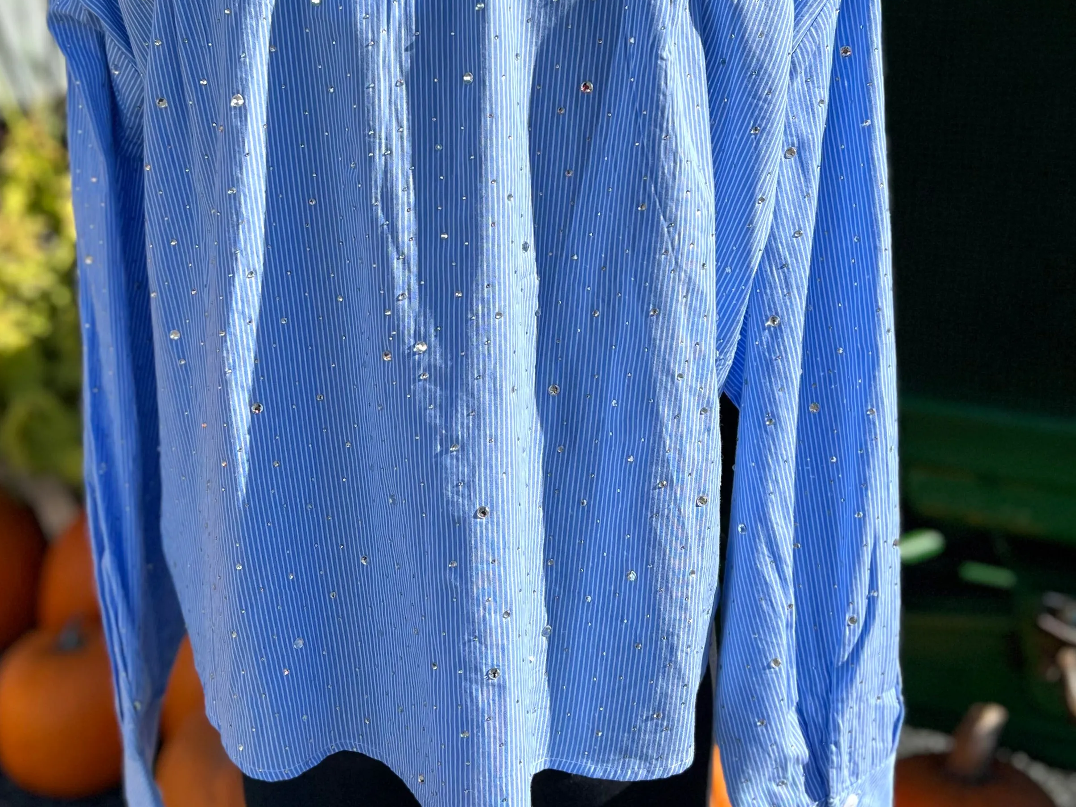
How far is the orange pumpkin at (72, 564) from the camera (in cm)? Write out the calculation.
Edges: (82, 510), (95, 619)
Real span ~ 24.2 cm
Span in pixels = sqrt((95 - 82)**2 + (619 - 510)**2) = 110 px
Focal length ~ 1250 px
Distance from the camera = focal length * real span / span in pixels = 1250 * 24.2 / 110 = 275.0 cm
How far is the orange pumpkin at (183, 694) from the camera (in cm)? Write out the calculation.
Edges: (188, 637), (162, 740)
Real span ~ 20.5 cm
Span in pixels = sqrt((188 - 162)**2 + (740 - 637)**2) = 106 px
Distance from the camera = focal length * real span / span in pixels = 1250 * 20.5 / 106 = 241.7 cm
